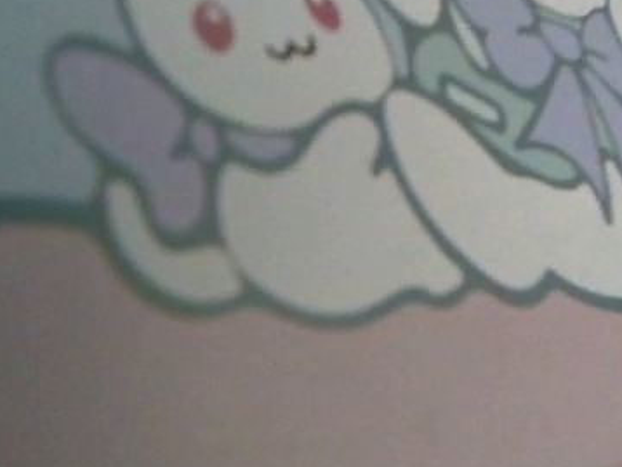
Query: the camera and the point at 47,278 less than 5.7 cm apart? Answer yes or no.
Result: yes
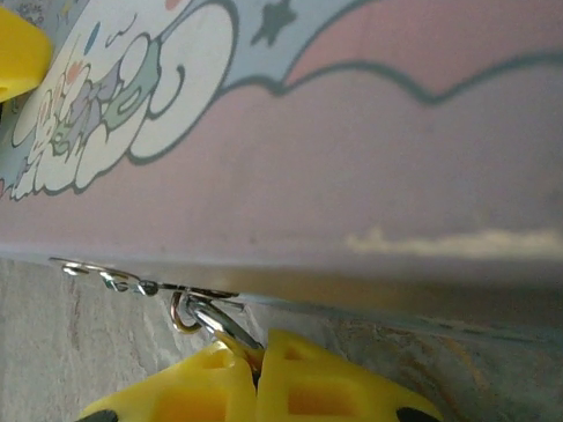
Query: the camera and the point at 481,417 less than 20 cm apart? Answer yes or no.
Result: yes
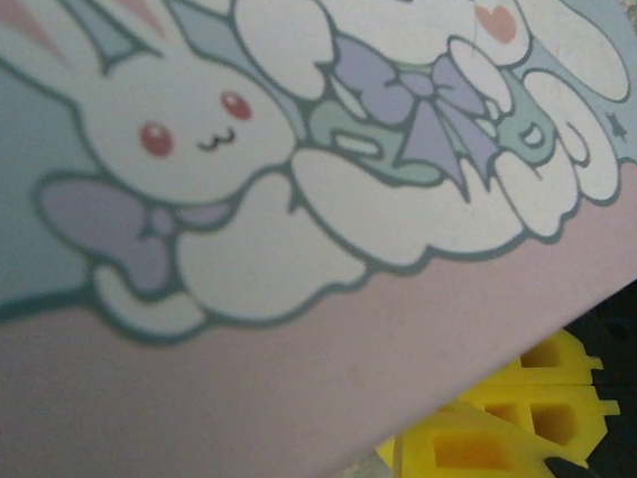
Query: the camera and the point at 541,441 less than 10 cm apart? Answer yes or no.
Result: yes
